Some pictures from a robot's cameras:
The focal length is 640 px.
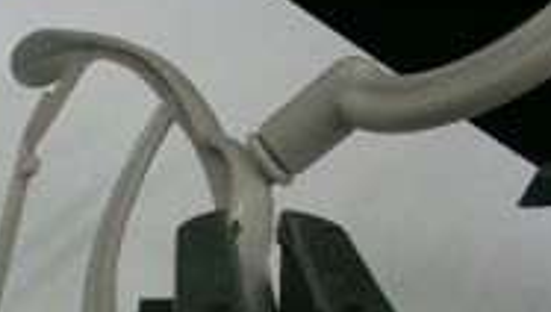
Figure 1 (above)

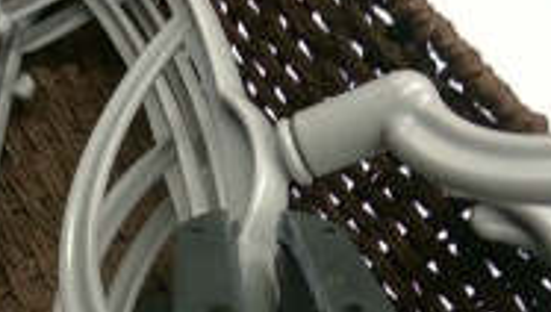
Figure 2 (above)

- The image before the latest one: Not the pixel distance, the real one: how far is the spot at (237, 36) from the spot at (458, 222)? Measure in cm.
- ~22.1 cm
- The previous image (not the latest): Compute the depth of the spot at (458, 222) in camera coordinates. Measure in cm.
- It's 46.9 cm away.
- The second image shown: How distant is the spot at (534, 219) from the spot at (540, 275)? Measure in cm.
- Best guess: 2.8 cm.
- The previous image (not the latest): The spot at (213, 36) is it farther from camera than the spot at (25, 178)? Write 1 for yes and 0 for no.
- 1
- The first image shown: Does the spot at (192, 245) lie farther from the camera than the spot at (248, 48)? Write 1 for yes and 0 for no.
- 0
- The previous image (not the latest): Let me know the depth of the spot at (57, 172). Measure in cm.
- 35.7 cm from the camera.
